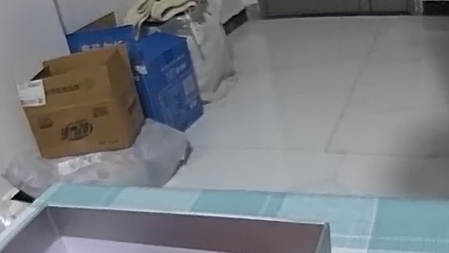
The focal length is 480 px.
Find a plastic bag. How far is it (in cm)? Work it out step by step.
Pixel: (160, 148)
Endpoints: (9, 166), (189, 150)
Apparent size = √((189 - 9)² + (166 - 150)²) = 181 px
True size ≈ 48.4 cm
Depth = focal length · true size / apparent size = 480 · 48.4 / 181 = 128.4 cm
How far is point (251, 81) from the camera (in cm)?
174.6
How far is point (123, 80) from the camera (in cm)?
116.7
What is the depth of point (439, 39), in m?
1.808
